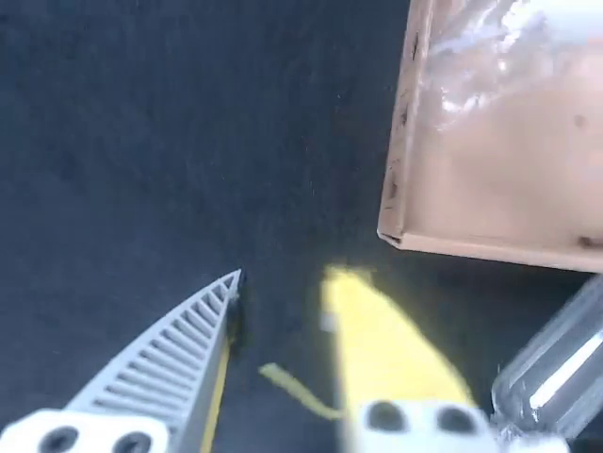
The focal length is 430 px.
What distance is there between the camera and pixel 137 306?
0.801ft

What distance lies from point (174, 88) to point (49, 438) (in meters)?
0.198

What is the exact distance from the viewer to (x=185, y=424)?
3.06 inches

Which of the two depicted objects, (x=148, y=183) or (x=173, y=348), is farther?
(x=148, y=183)

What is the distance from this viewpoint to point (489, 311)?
24.1cm

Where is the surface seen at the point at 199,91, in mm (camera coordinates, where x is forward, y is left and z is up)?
(235, 50, 70)

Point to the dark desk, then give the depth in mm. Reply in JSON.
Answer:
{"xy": [142, 142], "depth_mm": 237}

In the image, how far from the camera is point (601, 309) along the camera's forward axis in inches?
8.92

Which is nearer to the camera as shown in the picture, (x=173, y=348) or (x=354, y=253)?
(x=173, y=348)

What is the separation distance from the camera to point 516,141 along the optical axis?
0.238 metres

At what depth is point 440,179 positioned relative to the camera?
241 mm

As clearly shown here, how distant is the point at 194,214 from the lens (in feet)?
0.788

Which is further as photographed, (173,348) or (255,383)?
(255,383)

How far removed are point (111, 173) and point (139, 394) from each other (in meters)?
0.180

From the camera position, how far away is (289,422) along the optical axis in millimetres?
248

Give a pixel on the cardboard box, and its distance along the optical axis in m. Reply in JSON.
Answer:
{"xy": [400, 189], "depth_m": 0.197}

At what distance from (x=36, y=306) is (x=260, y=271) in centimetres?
12.9

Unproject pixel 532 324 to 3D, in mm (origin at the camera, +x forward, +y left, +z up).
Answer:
(241, -135, -58)

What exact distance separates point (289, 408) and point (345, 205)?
12.0 cm
